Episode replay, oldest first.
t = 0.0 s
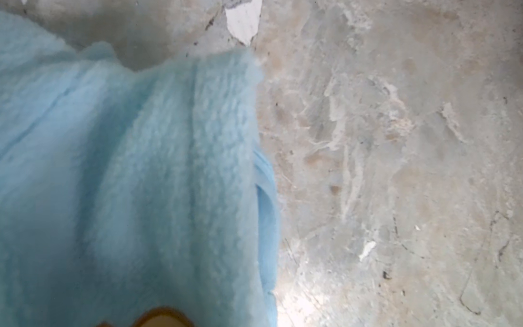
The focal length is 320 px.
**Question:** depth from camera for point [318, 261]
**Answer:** About 14.7 cm.

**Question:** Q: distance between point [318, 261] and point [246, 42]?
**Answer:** About 9.5 cm.

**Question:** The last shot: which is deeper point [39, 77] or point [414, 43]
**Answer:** Point [414, 43].

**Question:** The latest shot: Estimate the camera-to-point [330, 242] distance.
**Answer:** About 15.0 cm.

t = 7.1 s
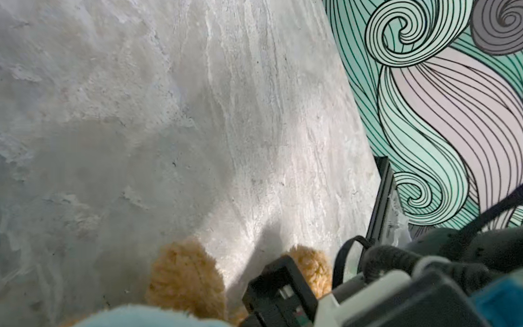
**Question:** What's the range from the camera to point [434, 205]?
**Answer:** About 75.8 cm.

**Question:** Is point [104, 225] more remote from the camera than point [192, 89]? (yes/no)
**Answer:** No.

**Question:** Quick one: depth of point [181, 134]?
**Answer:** About 25.3 cm.

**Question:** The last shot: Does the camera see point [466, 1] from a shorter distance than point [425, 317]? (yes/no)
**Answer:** No.

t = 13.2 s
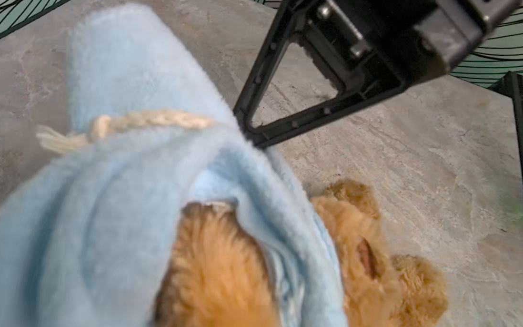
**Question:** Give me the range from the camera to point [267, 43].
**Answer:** About 14.7 cm.

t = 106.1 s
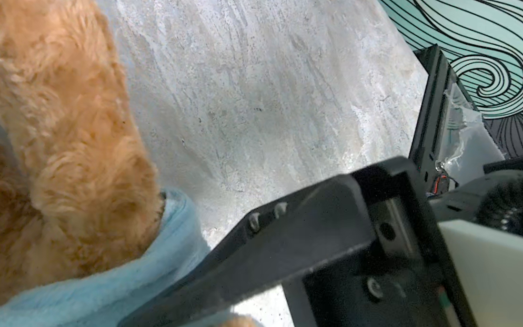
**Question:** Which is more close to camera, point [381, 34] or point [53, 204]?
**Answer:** Point [53, 204].

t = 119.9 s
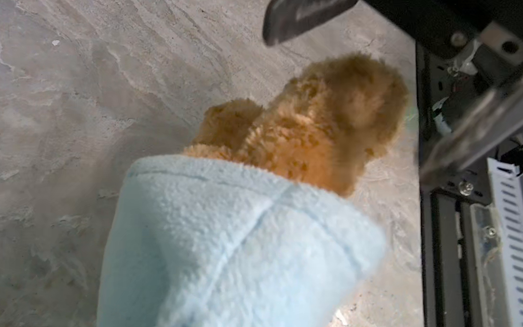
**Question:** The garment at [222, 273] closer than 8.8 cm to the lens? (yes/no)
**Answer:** Yes.

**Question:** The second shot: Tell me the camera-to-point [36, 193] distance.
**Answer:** About 16.1 cm.

